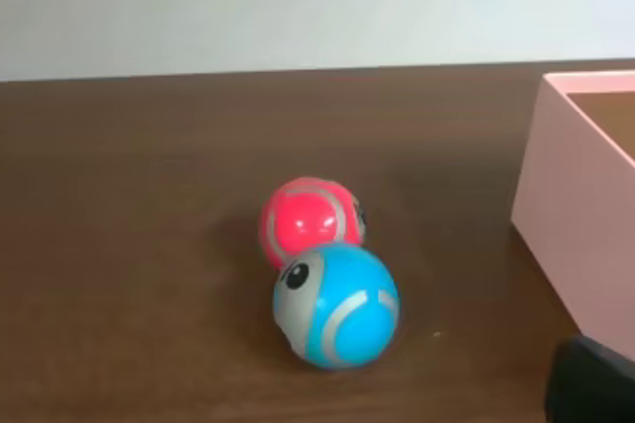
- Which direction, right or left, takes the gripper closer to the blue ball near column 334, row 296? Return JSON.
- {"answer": "right"}
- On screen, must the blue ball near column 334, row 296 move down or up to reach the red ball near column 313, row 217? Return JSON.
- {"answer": "up"}
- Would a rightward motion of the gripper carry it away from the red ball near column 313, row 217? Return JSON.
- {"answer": false}
